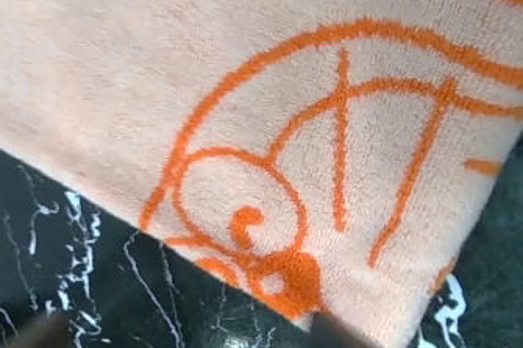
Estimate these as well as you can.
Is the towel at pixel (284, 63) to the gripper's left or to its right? That's right.
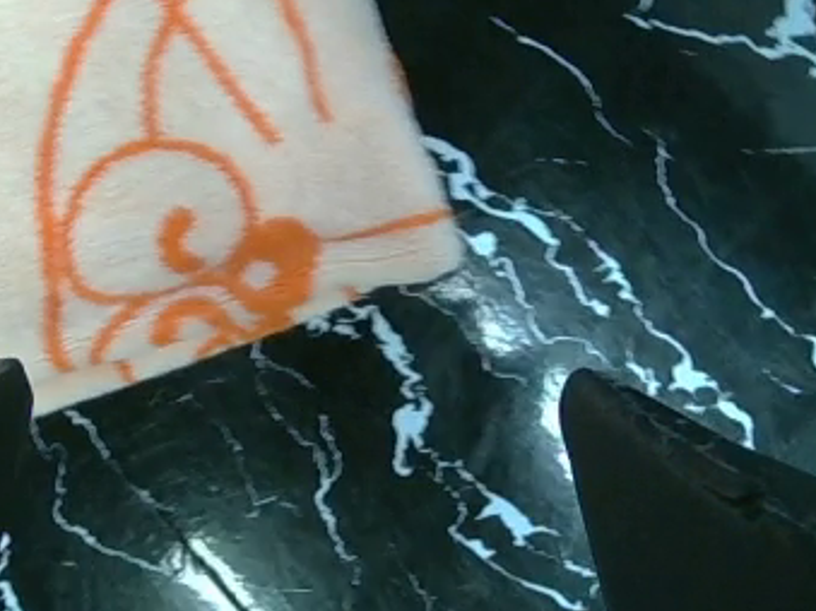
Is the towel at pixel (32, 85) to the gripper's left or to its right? That's left.
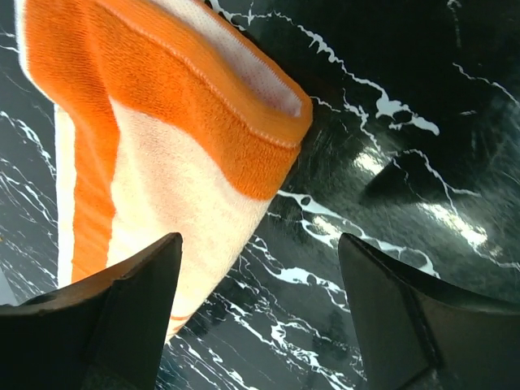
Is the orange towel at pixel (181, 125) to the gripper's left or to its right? That's left.
